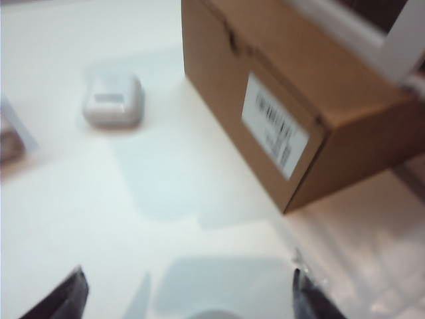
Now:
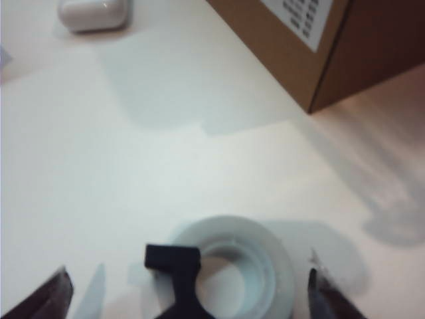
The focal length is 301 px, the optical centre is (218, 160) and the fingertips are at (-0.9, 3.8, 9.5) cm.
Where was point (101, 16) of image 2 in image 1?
[119, 118]
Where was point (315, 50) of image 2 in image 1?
[288, 179]
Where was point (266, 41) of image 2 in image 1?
[252, 154]
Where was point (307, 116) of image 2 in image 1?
[282, 216]
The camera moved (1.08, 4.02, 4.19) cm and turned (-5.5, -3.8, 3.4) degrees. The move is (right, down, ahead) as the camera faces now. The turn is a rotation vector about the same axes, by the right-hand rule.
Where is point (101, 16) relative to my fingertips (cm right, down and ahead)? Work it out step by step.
Match in image 1: (119, 118)
Lens distortion: small
With the camera's turn undone = (119, 118) rotated by (5.5, 3.8, -3.4) degrees = (136, 95)
Parallax in y = 95 − 16 = 79 px
Pixels from centre = 95 − 160 = -65 px
Depth = (focal length × move down − pixels from centre × move ahead) / parallax = (301 × 4.02 − (-65) × 4.19) / 79 = (1210.02 − (-272.35)) / 79 = 1482.37 / 79 = 18.8 cm
Right of the camera = (x − centre x) × depth / focal length = (101 − 218) × 18.8 / 301 = -7.3 cm
Down from the camera = (y − centre y) × depth / focal length = (16 − 160) × 18.8 / 301 = -9.0 cm
Offset = (right, down, depth) − fingertips = (-7.3, -9.0, 18.8) − (-0.9, 3.8, 9.5) = (-6.4, -12.8, 9.3) cm
Is that point where the fingertips would close? no
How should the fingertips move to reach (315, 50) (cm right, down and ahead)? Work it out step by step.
Match in image 1: (288, 179)
Lens distortion: small
With the camera's turn undone = (288, 179) rotated by (5.5, 3.8, -3.4) degrees = (310, 145)
Parallax in y = 145 − 50 = 95 px
Pixels from centre = 145 − 160 = -15 px
Depth = (focal length × move down − pixels from centre × move ahead) / parallax = (301 × 4.02 − (-15) × 4.19) / 95 = (1210.02 − (-62.85)) / 95 = 1272.87 / 95 = 13.4 cm
Right of the camera = (x − centre x) × depth / focal length = (315 − 218) × 13.4 / 301 = 4.3 cm
Down from the camera = (y − centre y) × depth / focal length = (50 − 160) × 13.4 / 301 = -4.9 cm
Offset = (right, down, depth) − fingertips = (4.3, -4.9, 13.4) − (-0.9, 3.8, 9.5) = (5.2, -8.7, 3.9) cm
Is that point where the fingertips would close? no
